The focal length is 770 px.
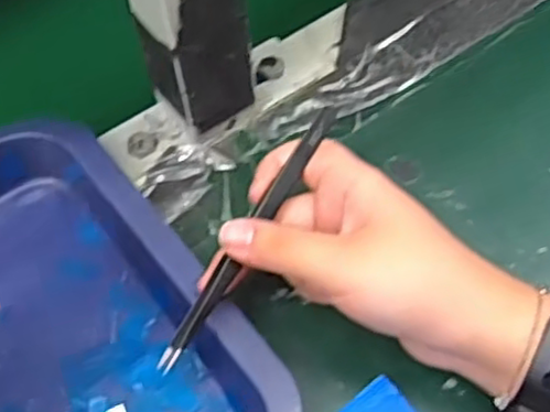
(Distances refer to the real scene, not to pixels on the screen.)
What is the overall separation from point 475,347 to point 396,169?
130 mm

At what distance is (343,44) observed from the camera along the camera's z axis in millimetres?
443

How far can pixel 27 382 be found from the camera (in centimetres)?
34.1

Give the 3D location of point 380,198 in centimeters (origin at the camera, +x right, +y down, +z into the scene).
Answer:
(4.2, -0.3, 30.7)

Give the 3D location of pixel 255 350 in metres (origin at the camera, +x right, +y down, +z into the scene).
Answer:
(-0.008, 0.060, 0.317)

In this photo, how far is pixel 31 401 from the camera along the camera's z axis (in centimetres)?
33.7

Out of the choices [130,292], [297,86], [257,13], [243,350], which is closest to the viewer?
[243,350]

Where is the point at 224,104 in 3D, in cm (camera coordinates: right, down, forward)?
(-2.6, -5.2, 38.7)

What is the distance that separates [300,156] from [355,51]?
133 millimetres

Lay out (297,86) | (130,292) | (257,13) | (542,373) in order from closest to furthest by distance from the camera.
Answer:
(542,373) → (130,292) → (297,86) → (257,13)

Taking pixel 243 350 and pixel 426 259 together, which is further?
pixel 243 350

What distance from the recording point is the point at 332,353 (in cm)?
34.9

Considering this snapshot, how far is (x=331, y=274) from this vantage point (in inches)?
11.42

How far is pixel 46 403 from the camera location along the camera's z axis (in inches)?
13.24

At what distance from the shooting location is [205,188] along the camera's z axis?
390 millimetres

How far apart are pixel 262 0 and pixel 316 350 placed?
460 millimetres

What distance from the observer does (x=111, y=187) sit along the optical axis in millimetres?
360

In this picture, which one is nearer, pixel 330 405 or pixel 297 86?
pixel 330 405

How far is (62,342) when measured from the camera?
35.1cm

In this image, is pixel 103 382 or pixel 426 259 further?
pixel 103 382

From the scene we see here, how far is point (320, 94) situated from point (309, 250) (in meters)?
0.15

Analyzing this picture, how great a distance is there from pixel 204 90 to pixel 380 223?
4.78 inches

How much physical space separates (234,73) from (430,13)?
143mm
